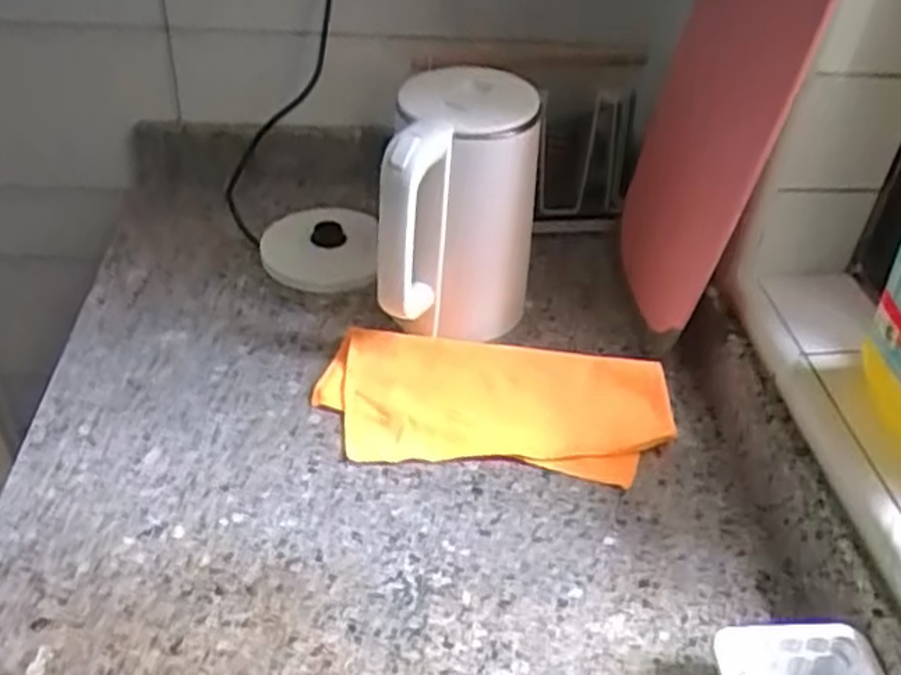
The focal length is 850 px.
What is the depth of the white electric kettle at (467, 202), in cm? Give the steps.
Edge pixels: (467, 65), (446, 337)
Physical size ≈ 23.6 cm
Size in pixels = √((467 − 446)² + (337 − 65)²) = 273 px
Distance from the camera = focal length × physical size ÷ size in pixels = 850 × 23.6 ÷ 273 = 73.5 cm
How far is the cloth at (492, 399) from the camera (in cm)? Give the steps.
Edge pixels: (312, 389), (677, 431)
Physical size ≈ 31.0 cm
Size in pixels = √((677 − 312)² + (431 − 389)²) = 367 px
Distance from the camera = focal length × physical size ÷ size in pixels = 850 × 31.0 ÷ 367 = 71.8 cm
